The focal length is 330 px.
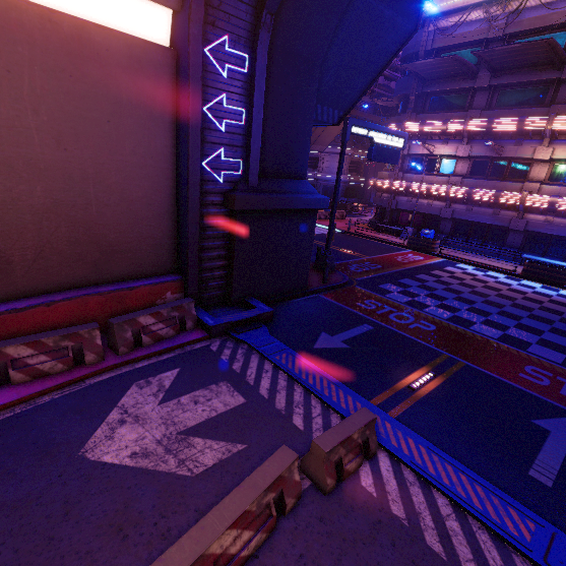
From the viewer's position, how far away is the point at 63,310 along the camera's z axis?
8080 mm

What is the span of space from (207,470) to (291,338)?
5197mm

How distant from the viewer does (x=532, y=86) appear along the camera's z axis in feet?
74.8

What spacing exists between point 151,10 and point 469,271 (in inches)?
816

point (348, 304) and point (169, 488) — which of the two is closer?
point (169, 488)

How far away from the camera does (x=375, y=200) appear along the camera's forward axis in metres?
32.6

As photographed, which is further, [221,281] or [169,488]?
[221,281]

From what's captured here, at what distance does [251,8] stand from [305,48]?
2297 mm

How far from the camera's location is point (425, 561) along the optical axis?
4.66 metres

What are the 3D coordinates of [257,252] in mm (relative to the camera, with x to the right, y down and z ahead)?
(-930, -1087, 11608)

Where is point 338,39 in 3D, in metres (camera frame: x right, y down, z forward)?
(2.09, -9.24, 12.54)

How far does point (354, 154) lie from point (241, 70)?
5317 centimetres

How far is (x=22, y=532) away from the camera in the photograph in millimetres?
4292

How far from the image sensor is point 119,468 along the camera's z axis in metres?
5.37

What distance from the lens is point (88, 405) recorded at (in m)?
6.61

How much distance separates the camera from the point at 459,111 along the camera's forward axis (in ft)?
85.8

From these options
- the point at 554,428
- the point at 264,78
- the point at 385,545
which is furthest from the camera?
the point at 264,78

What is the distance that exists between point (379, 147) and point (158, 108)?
1183 centimetres

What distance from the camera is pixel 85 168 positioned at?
803 centimetres

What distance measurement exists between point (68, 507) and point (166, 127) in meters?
8.93

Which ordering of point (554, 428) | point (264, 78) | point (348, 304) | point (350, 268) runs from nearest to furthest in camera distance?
point (554, 428) → point (264, 78) → point (348, 304) → point (350, 268)

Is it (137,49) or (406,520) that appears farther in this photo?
(137,49)

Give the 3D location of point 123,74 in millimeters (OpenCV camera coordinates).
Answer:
(-3996, -5199, 8007)
